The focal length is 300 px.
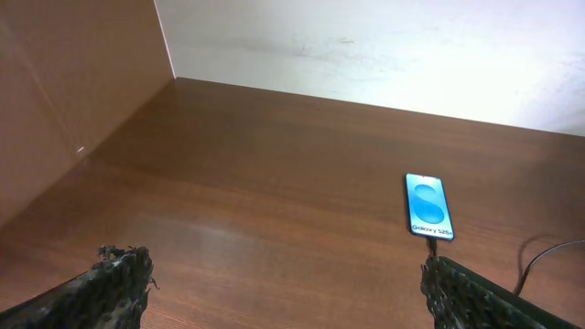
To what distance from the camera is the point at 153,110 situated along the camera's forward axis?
801mm

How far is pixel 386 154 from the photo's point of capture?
2.290 ft

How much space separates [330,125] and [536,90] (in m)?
0.520

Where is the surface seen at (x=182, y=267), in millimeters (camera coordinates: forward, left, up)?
(467, 173, -162)

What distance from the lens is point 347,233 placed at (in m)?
0.529

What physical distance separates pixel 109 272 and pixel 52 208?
0.613 m

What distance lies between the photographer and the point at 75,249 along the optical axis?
0.481m

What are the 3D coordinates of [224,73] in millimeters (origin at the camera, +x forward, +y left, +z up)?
(899, 205, 276)

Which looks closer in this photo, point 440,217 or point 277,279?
point 277,279

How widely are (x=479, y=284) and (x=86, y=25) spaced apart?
790 mm

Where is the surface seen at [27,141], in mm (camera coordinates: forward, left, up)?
(533, 479, 42)

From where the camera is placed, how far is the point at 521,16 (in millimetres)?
647

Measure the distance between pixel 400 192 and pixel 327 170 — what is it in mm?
158

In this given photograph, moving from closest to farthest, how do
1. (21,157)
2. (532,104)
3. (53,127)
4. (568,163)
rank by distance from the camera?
1. (21,157)
2. (53,127)
3. (568,163)
4. (532,104)

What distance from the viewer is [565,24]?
25.20 inches

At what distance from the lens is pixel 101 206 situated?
0.551 meters

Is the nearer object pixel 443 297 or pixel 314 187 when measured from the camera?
pixel 443 297

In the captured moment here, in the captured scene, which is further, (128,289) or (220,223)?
(220,223)

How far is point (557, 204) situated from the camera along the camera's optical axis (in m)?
0.603

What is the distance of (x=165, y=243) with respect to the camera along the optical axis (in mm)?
498

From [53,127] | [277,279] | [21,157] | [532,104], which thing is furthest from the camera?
[532,104]

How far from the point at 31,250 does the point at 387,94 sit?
0.844m

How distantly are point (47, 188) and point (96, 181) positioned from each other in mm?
88
